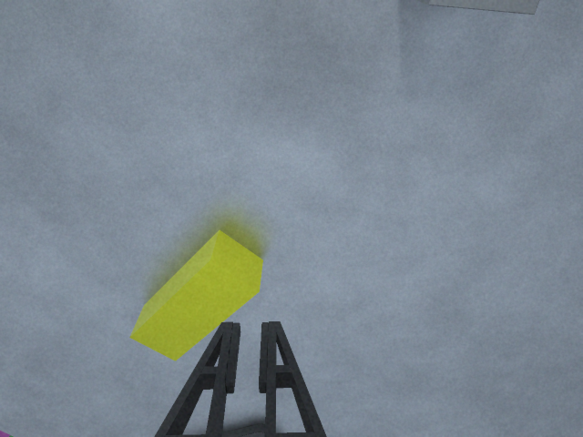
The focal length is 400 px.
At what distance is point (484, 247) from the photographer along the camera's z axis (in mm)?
262

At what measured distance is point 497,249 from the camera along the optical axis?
263 mm

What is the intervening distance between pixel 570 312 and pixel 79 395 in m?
0.418

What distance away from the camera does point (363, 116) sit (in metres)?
0.215

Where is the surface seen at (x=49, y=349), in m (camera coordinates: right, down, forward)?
(-0.200, 0.108, 0.330)

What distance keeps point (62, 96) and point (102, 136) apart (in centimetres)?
2.7

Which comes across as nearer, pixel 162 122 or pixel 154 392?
pixel 162 122

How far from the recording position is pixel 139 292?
292mm

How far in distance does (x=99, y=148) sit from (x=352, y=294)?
19.1 cm

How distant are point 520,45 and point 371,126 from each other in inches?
3.12

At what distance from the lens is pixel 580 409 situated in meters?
0.362

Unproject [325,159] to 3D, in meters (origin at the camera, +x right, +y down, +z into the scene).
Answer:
(0.020, -0.034, 0.229)

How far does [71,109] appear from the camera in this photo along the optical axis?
216 mm

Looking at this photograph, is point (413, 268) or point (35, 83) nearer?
point (35, 83)

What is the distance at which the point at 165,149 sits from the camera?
22.8 cm

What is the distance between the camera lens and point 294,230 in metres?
0.258

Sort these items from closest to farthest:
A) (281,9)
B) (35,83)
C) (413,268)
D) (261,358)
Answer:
(261,358)
(281,9)
(35,83)
(413,268)
